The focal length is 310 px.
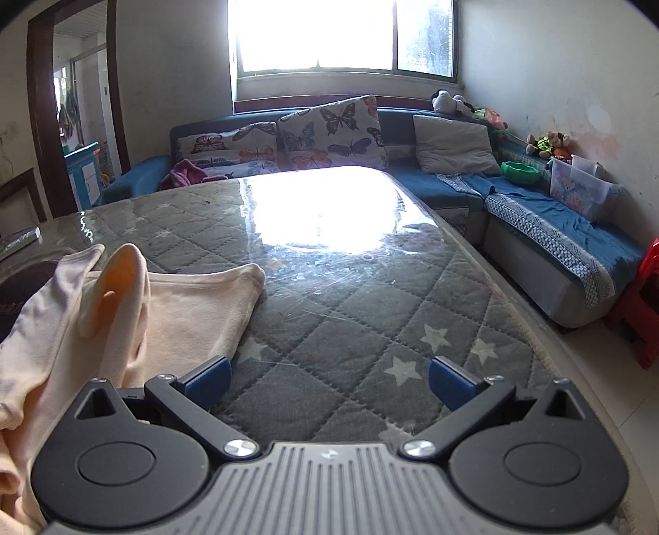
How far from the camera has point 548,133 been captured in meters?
1.46

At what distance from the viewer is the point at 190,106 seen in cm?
157.4

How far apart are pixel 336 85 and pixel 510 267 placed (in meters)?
1.99

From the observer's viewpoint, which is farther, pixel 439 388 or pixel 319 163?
pixel 319 163

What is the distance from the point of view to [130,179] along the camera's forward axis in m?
1.15

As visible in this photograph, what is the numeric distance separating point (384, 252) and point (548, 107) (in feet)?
7.29

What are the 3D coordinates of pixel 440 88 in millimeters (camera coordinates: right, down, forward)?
(1039, -1863, 2306)

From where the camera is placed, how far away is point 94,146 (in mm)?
2412

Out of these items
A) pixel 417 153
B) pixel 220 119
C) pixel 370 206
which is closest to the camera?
pixel 370 206

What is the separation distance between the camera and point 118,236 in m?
0.36

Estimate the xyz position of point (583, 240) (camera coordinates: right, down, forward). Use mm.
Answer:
(1125, -202, 1002)

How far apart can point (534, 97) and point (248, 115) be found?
2.02 metres

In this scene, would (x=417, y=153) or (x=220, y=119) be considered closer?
(x=220, y=119)

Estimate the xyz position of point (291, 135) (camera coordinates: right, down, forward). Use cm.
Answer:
(-22.4, -88.4, 163.2)

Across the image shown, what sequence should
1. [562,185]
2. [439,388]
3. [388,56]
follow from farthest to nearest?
[388,56] > [562,185] > [439,388]

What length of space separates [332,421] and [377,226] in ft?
0.81

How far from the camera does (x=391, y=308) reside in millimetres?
235

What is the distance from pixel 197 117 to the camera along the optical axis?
5.325ft

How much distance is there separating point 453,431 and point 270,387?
0.443 ft

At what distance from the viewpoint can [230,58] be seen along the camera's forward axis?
1.49 metres

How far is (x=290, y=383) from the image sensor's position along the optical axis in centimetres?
17.9

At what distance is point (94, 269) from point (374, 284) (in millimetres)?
328

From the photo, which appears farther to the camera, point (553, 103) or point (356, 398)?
point (553, 103)
